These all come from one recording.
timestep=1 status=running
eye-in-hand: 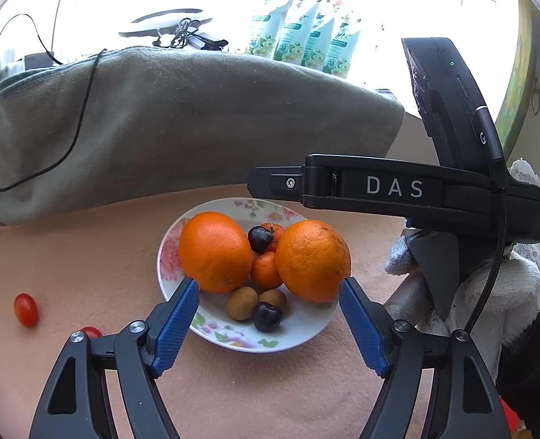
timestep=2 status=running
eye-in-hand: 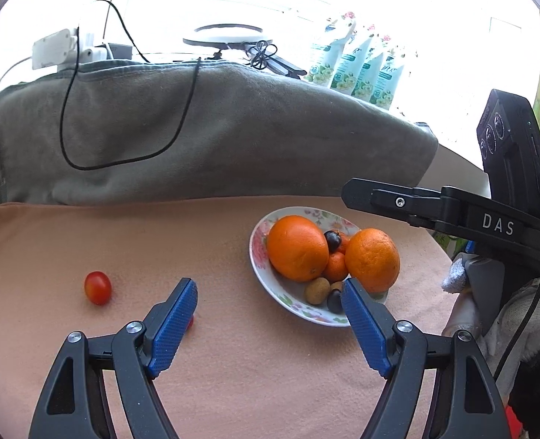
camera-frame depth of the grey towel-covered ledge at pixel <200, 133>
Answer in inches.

About 9.5 inches.

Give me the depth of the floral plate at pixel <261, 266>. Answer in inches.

9.0 inches or so.

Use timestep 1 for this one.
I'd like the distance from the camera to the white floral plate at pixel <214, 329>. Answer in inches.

Roughly 6.1 inches.

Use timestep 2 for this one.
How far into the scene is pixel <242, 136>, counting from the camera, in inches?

Pixel <242, 136> sits about 10.0 inches away.

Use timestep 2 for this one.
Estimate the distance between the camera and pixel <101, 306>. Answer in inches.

Pixel <101, 306> sits about 6.6 inches away.

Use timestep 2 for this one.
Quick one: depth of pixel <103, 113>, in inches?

It's roughly 7.0 inches from the lens.

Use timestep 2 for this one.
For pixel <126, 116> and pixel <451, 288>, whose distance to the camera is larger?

Pixel <126, 116> is further.

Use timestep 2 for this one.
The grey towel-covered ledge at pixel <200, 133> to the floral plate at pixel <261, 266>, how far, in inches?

About 6.5 inches, straight-line.

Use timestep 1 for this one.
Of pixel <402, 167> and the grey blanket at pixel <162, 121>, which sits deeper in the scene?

The grey blanket at pixel <162, 121>, by depth.

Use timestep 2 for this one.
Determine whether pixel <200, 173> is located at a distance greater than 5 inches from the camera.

yes

